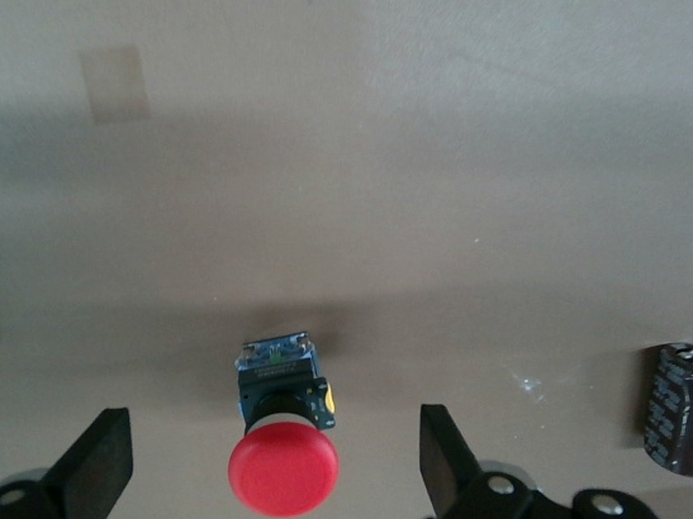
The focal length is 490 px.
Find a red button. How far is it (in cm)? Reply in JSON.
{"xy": [284, 466], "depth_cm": 16.7}
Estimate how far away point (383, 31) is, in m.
0.202
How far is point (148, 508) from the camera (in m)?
0.256
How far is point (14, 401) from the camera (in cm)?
23.3
